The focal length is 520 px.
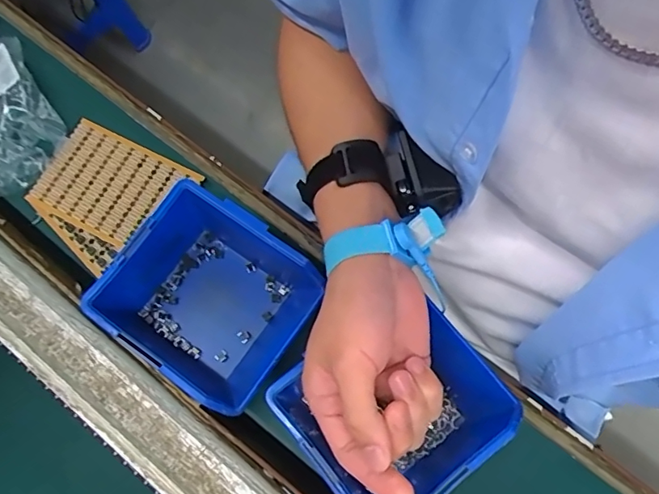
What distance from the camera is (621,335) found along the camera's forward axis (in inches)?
9.81

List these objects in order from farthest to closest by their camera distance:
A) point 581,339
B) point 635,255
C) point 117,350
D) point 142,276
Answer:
1. point 142,276
2. point 117,350
3. point 581,339
4. point 635,255

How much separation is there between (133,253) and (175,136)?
0.122 meters

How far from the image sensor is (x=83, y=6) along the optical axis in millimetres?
1154

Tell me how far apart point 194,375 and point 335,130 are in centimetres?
21.4

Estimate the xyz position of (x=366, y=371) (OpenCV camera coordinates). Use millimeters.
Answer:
(20, 68, 282)

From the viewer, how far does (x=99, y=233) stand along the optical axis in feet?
1.395

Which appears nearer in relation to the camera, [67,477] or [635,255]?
[635,255]

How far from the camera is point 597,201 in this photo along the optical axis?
0.870ft

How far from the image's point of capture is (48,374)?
34.0 cm

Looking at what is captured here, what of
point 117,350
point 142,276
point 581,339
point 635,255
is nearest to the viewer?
point 635,255

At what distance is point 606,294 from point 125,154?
37.7 cm

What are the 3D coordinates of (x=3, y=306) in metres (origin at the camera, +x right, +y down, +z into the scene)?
(-0.226, 0.042, 0.351)

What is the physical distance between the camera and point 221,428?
13.26 inches

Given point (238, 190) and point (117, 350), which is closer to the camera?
point (117, 350)

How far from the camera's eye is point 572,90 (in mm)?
243

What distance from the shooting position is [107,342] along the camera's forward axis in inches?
13.54

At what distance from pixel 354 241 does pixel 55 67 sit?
0.323 metres

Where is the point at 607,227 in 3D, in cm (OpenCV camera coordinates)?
(13.7, -0.9, 26.8)

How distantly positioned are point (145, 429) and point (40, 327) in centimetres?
10.3

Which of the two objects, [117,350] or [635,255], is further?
[117,350]

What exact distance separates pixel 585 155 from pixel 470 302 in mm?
164

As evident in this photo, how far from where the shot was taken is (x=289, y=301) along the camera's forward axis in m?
0.413
